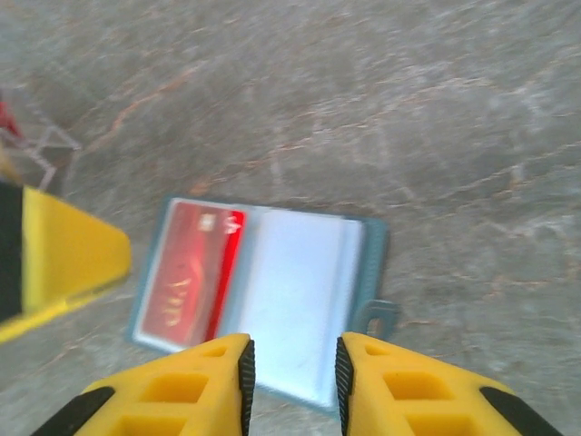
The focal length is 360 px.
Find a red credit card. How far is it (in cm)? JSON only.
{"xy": [182, 294], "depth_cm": 21.9}
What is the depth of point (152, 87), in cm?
29.6
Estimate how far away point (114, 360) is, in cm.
24.2
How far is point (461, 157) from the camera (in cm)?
19.1
